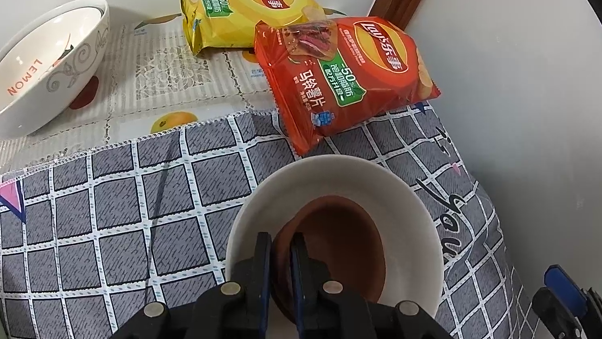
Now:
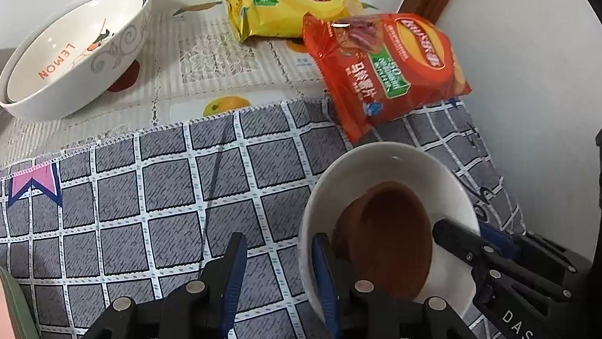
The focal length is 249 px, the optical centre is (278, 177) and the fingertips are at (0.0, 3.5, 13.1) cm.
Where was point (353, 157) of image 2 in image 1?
[289, 172]
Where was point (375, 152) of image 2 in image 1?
[314, 165]
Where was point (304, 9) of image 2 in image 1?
[258, 18]
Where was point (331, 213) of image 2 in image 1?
[270, 231]
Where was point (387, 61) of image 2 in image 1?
[341, 67]
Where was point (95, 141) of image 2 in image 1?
[53, 159]
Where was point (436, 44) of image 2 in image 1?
[399, 46]
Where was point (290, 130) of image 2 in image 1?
[237, 145]
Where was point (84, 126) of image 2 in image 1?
[45, 144]
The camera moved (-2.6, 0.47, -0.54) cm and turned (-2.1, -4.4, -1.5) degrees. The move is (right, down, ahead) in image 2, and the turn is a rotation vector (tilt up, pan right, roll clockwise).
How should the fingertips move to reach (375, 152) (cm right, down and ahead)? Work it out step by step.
Same point in image 1: (314, 165)
Lens distortion: too large to triangulate
Depth by eye ≈ 13.7 cm
Right of the camera ≈ 5.7 cm
Down from the camera ≈ -1.5 cm
Offset = (right, down, depth) - fingertips = (5.7, -1.5, 13.7) - (0.0, 3.5, 13.1) = (5.7, -5.0, 0.6) cm
Would closing now pinch that exact spot? no
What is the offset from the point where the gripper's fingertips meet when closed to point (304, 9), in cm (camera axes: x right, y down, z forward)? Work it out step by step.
Same point in image 1: (258, 18)
Lens distortion: too large to triangulate
Depth by eye ≈ 21.7 cm
Right of the camera ≈ 2.7 cm
Down from the camera ≈ -17.6 cm
Offset = (right, down, depth) - fingertips = (2.7, -17.6, 21.7) - (0.0, 3.5, 13.1) = (2.7, -21.1, 8.6) cm
Would closing now pinch that exact spot? no
